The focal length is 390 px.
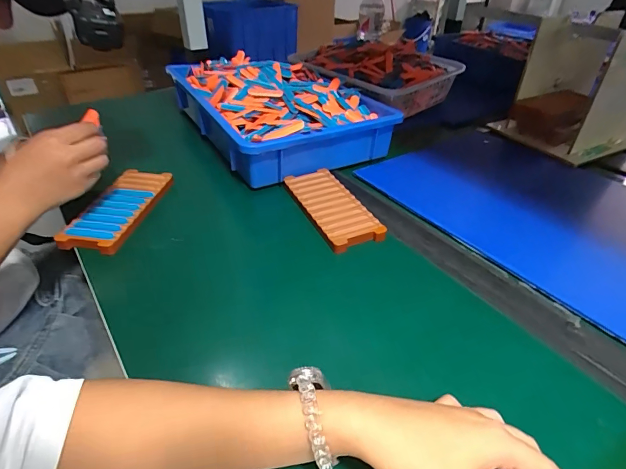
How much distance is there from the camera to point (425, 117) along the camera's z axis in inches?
34.81

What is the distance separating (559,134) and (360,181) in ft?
1.401

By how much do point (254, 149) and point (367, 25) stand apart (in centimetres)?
76.8

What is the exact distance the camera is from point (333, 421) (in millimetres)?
235

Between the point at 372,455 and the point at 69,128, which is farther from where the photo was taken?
the point at 69,128

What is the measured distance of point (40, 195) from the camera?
44.2 centimetres

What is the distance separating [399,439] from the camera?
23.0cm

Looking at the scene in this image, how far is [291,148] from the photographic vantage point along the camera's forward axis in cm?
57.0

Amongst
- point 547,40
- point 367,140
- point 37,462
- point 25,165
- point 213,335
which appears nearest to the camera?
point 37,462

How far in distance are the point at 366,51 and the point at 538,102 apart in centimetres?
38.5

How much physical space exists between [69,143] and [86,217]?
0.103 m

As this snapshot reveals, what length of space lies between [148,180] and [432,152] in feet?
1.621

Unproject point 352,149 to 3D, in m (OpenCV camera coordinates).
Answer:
(0.066, -0.140, 0.640)

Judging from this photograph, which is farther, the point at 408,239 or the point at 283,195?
the point at 283,195

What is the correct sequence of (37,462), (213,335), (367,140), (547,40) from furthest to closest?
(547,40) > (367,140) > (213,335) > (37,462)

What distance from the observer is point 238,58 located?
0.835 meters

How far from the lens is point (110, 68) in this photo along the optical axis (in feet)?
7.845

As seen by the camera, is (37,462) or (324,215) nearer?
(37,462)

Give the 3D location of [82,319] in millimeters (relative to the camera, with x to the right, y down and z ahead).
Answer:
(-326, 120, 552)

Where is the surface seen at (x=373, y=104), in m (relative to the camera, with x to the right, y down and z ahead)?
(0.114, -0.244, 0.727)

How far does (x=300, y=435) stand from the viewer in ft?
0.781

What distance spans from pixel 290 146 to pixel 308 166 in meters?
0.066

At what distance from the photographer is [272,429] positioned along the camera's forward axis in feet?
0.788
